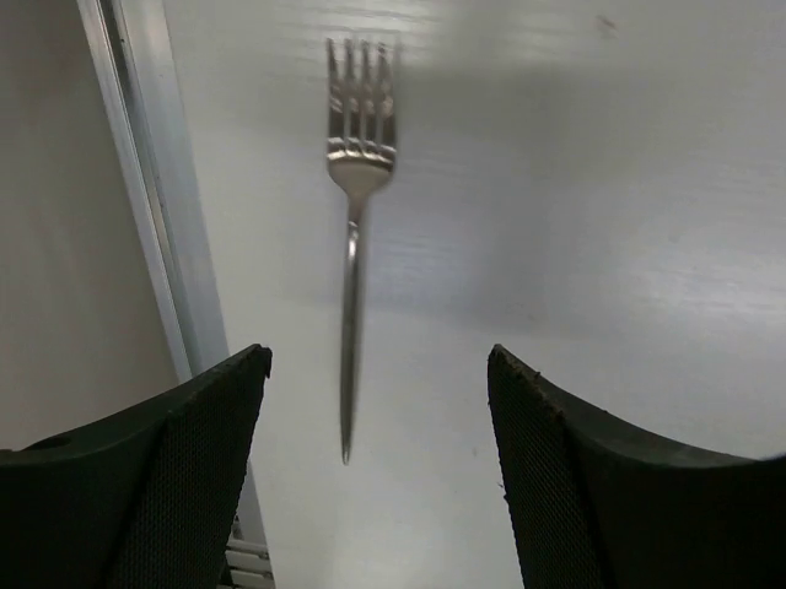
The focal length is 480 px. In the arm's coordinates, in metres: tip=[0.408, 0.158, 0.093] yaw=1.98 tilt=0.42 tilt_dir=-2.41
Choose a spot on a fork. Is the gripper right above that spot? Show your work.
Fork: at (354, 234)
Going straight down, the gripper lands at: (405, 257)
Gap right in the image ~ -0.023 m
Gap up in the image ~ 0.009 m
Image right, in the arm's axes = (cos(yaw), sin(yaw)) = (cos(1.98), sin(1.98)) = (-0.398, 0.917)
Image up, in the arm's axes = (-sin(yaw), cos(yaw)) = (-0.917, -0.398)
Move = gap right * image right + gap up * image up = -0.023 * (-0.398, 0.917) + 0.009 * (-0.917, -0.398) = (0.001, -0.025) m
New position = tip + move = (0.408, 0.158) + (0.001, -0.025) = (0.409, 0.133) m
Length of the move = sqrt(0.001**2 + (-0.025)**2) = 0.025 m
Lined up (within 0.02 m)? 0.025 >= 0.02, so no
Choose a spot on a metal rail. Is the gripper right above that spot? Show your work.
Metal rail: at (160, 184)
Going straight down, the gripper lands at: (405, 257)
Gap right in the image ~ -0.112 m
Gap up in the image ~ 0.029 m
Image right, in the arm's axes = (cos(yaw), sin(yaw)) = (cos(1.98), sin(1.98)) = (-0.398, 0.917)
Image up, in the arm's axes = (-sin(yaw), cos(yaw)) = (-0.917, -0.398)
Move = gap right * image right + gap up * image up = -0.112 * (-0.398, 0.917) + 0.029 * (-0.917, -0.398) = (0.018, -0.114) m
New position = tip + move = (0.408, 0.158) + (0.018, -0.114) = (0.426, 0.044) m
Length of the move = sqrt(0.018**2 + (-0.114)**2) = 0.115 m
Lined up (within 0.02 m)? 0.115 >= 0.02, so no
